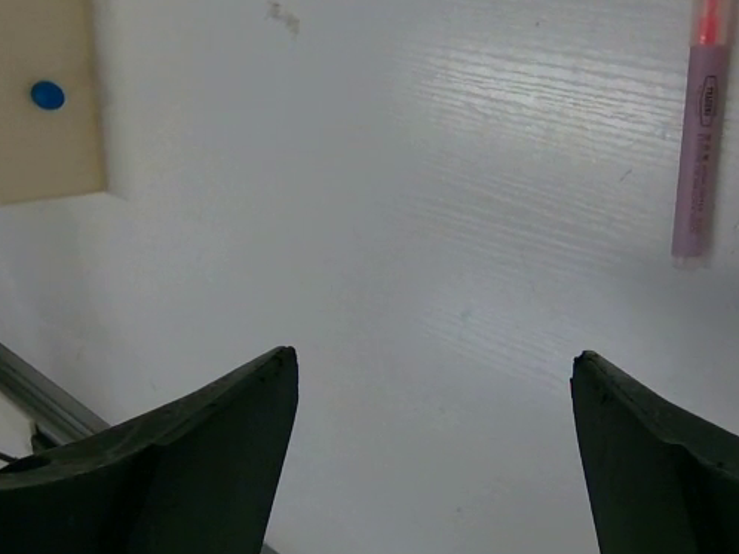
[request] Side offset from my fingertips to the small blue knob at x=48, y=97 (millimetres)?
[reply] 277 mm to the left, more or less.
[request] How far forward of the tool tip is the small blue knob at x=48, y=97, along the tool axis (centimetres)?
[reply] About 27 cm, forward only.
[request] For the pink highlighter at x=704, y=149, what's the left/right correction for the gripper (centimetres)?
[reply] That's 10 cm to the right.
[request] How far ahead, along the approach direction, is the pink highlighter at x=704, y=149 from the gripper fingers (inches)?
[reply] Around 4 in forward.
